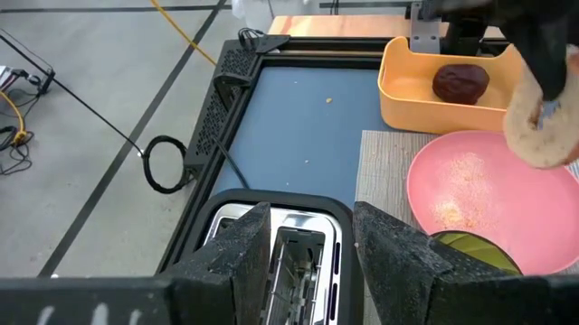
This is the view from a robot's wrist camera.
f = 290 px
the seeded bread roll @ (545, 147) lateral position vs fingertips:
19.6 cm to the right
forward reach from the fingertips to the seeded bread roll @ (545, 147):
13.0 cm
